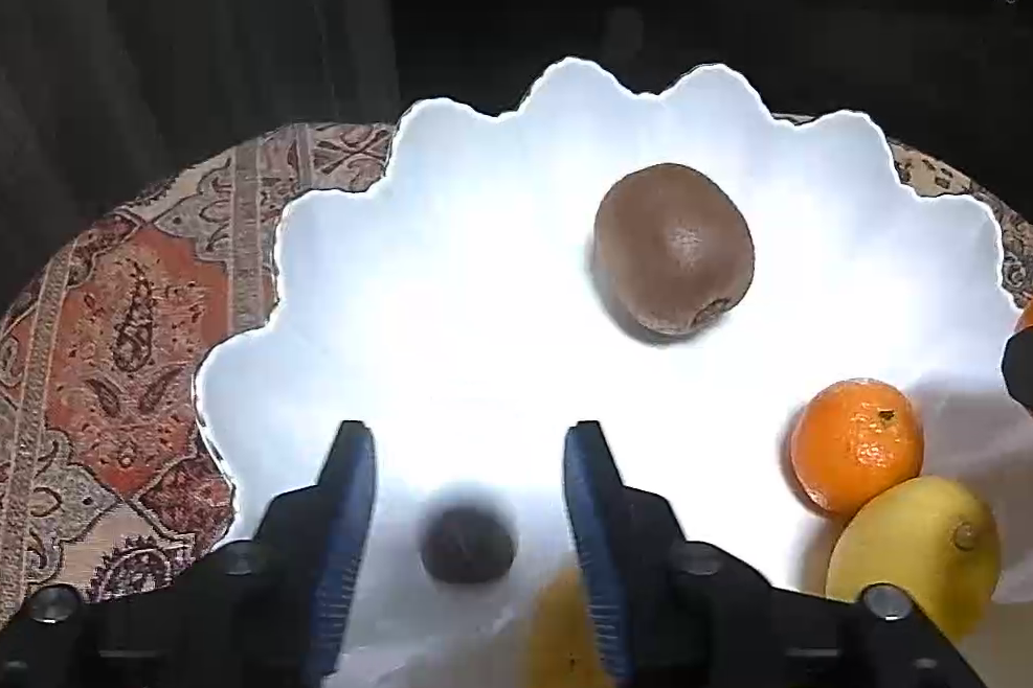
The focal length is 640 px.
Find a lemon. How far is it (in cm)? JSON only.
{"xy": [915, 554], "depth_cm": 12.2}
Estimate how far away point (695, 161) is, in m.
0.25
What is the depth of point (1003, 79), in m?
0.29
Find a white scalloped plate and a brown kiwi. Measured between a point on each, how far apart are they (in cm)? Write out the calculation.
White scalloped plate: at (371, 297), depth ≈ 21.2 cm
Brown kiwi: at (671, 251), depth ≈ 20.7 cm
Gap in the image plane ≈ 10.1 cm
Depth gap = 21.2 - 20.7 = 0.5 cm
Total distance = √(gap in the image plane² + depth gap²) = √(10.1² + 0.5²) = 10.1 cm
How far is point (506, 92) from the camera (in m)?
0.53
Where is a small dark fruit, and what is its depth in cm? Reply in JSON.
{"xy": [467, 543], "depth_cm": 18.9}
